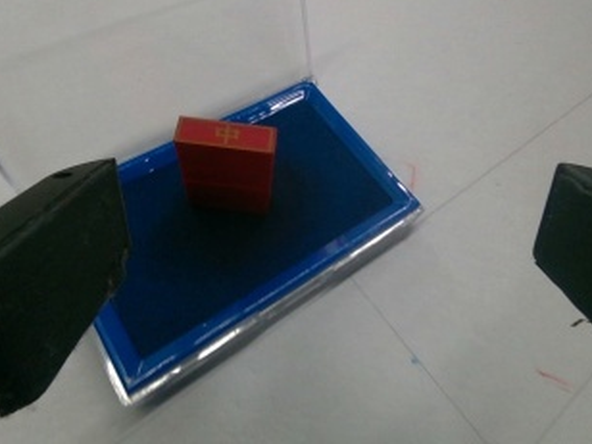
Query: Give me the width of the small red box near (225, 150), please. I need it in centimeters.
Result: 3.1
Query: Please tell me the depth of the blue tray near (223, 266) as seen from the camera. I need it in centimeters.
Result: 15.8
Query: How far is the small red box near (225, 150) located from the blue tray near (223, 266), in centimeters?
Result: 4.7
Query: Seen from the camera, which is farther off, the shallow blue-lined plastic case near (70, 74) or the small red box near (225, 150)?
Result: shallow blue-lined plastic case
